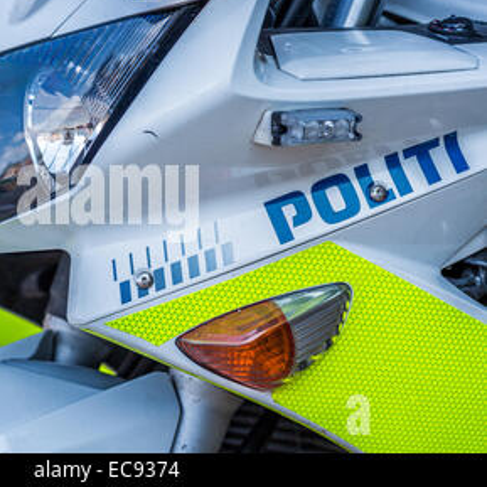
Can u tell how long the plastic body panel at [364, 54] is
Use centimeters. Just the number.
16.4
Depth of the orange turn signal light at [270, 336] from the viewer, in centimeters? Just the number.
115.1
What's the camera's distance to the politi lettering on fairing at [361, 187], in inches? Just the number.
45.6
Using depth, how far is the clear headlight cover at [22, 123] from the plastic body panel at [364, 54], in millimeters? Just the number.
288
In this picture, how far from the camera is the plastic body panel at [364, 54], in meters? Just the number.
1.160
